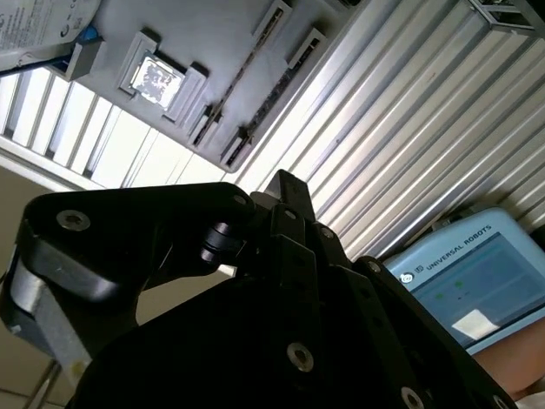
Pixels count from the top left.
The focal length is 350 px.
Between the spot at (x=513, y=24) and the spot at (x=452, y=347), the lens is nearest to the spot at (x=452, y=347).
From the lens, the spot at (x=412, y=151) is about 35.4 cm away.
By my estimate, the spot at (x=401, y=150) is 35.3 cm from the camera.
The scene depth at the spot at (x=353, y=158) is 35.7 cm.
